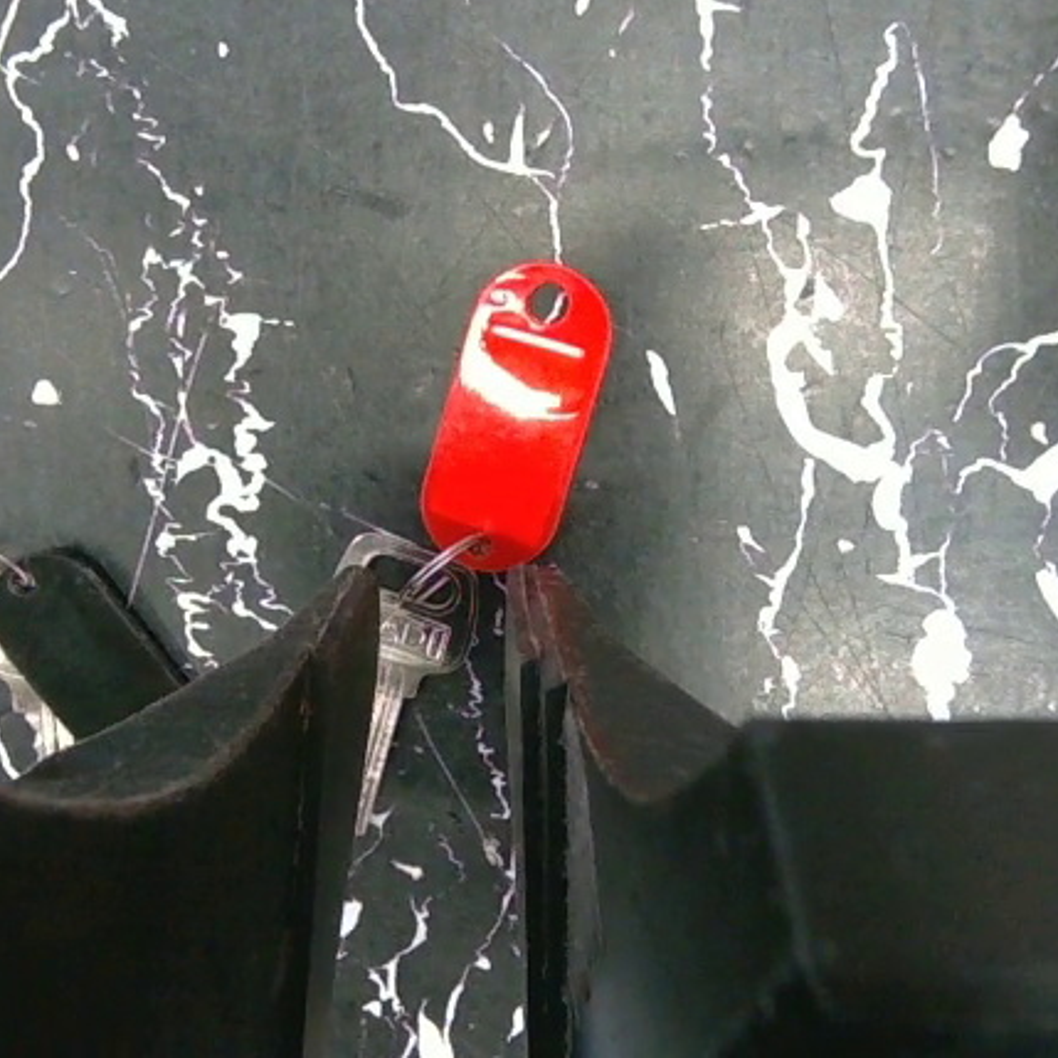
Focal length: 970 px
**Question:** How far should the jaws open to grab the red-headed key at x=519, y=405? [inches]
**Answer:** 0.9 in.

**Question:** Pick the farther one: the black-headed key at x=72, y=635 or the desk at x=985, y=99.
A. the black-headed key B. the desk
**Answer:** A.

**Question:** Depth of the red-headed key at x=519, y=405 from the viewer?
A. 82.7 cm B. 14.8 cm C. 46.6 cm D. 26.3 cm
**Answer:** B.

